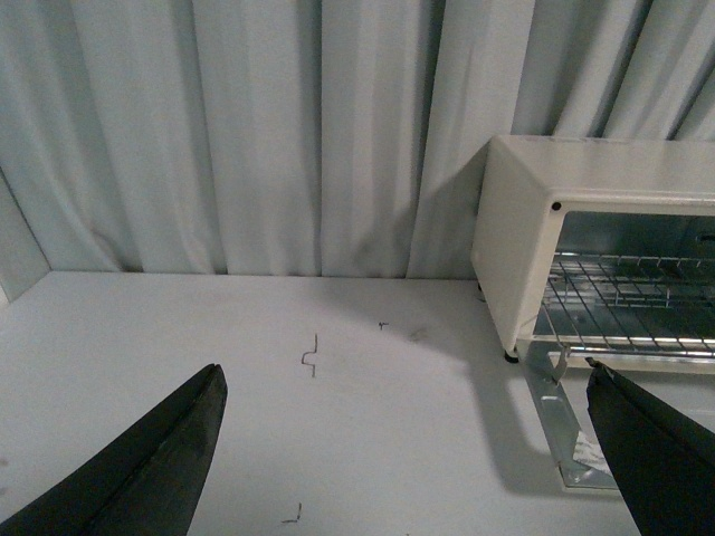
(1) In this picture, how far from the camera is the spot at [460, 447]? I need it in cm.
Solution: 39.4 cm
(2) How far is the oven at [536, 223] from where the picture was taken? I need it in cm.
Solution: 38.8 cm
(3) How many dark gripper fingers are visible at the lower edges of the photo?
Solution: Two
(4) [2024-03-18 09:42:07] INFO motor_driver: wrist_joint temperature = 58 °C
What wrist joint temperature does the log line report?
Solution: The log line reports a wrist joint temperature of 58 °C.
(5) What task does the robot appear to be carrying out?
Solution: No specific task is evident, although the gripper is positioned near a toaster oven with its door open.
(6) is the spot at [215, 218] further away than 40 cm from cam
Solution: yes
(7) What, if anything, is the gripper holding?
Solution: Nothing
